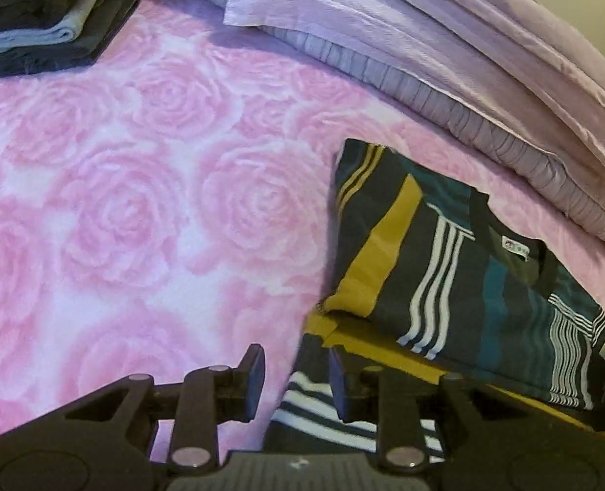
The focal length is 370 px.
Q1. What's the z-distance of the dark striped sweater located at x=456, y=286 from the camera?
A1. 311 millimetres

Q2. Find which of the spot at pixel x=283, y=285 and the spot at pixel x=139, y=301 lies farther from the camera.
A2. the spot at pixel x=283, y=285

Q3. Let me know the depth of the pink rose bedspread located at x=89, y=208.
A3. 240 millimetres

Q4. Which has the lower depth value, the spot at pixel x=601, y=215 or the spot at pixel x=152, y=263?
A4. the spot at pixel x=152, y=263

